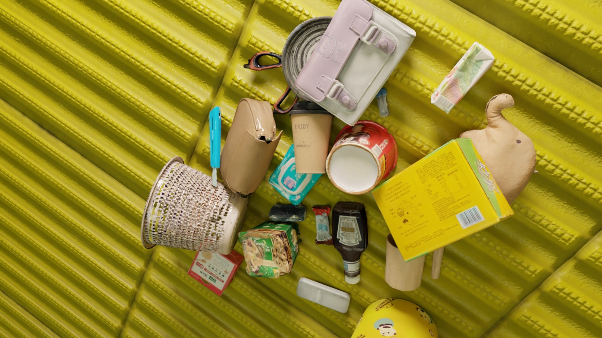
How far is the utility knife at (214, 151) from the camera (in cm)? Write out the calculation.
Edge pixels: (215, 106), (214, 187)
Physical span across the view ≈ 18.2 cm
Span in pixels = √((215 − 214)² + (187 − 106)²) = 81 px
Focal length ≈ 430 px
Depth = focal length × physical span ÷ span in pixels = 430 × 18.2 ÷ 81 = 96.6 cm
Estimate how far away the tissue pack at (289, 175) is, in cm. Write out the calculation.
Edge pixels: (294, 149), (268, 182)
Physical span across the view ≈ 9.2 cm
Span in pixels = √((294 − 268)² + (182 − 149)²) = 42 px
Depth = focal length × physical span ÷ span in pixels = 430 × 9.2 ÷ 42 = 94.2 cm
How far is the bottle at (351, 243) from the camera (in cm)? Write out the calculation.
Edge pixels: (349, 201), (349, 283)
Physical span across the view ≈ 18.7 cm
Span in pixels = 283 − 201 = 82 px
Depth = focal length × physical span ÷ span in pixels = 430 × 18.7 ÷ 82 = 98.1 cm
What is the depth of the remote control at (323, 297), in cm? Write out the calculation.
Edge pixels: (297, 285), (349, 304)
Physical span across the view ≈ 13.8 cm
Span in pixels = √((349 − 297)² + (304 − 285)²) = 55 px
Depth = focal length × physical span ÷ span in pixels = 430 × 13.8 ÷ 55 = 107.9 cm
